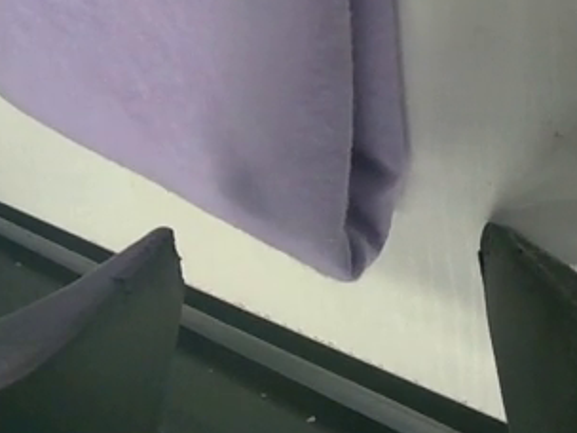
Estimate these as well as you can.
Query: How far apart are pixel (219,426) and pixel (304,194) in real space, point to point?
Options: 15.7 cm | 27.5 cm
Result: 15.7 cm
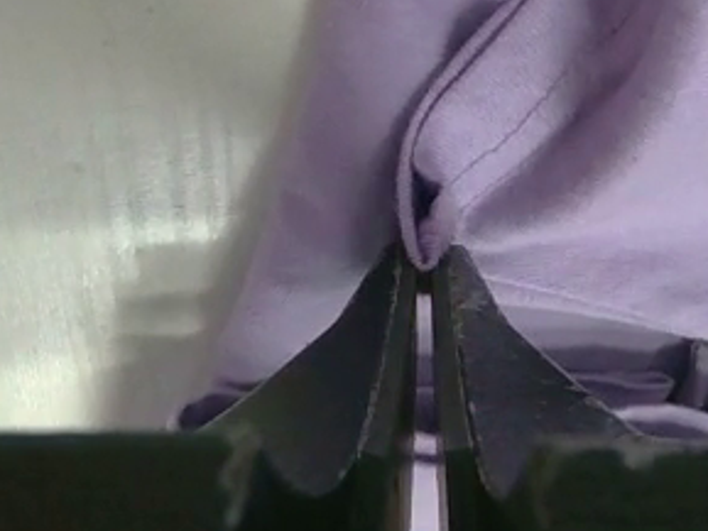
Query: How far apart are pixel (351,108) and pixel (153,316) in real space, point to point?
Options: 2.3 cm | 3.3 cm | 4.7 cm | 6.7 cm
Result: 4.7 cm
